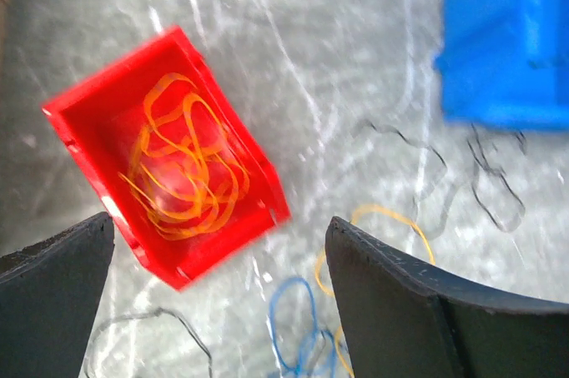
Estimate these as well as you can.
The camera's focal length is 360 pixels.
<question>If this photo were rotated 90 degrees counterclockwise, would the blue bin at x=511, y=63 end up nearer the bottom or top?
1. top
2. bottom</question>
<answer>1.</answer>
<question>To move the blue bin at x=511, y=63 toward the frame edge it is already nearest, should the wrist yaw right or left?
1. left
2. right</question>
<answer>1.</answer>
